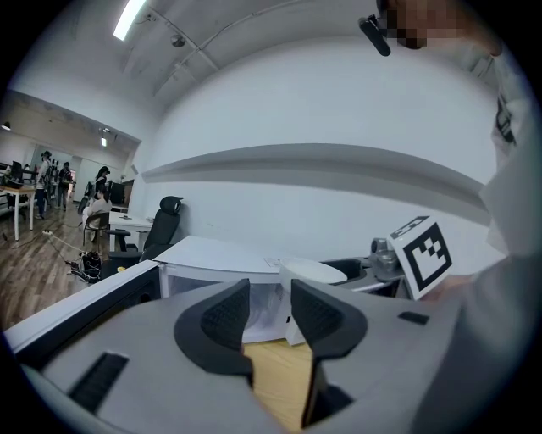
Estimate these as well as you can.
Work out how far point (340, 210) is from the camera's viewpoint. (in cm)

60.3 cm

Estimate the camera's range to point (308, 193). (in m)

0.678 m

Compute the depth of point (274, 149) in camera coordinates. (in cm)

65.3 cm

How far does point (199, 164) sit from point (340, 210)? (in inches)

47.4 in

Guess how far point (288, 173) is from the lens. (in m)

0.737 m

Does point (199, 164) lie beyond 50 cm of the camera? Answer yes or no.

yes

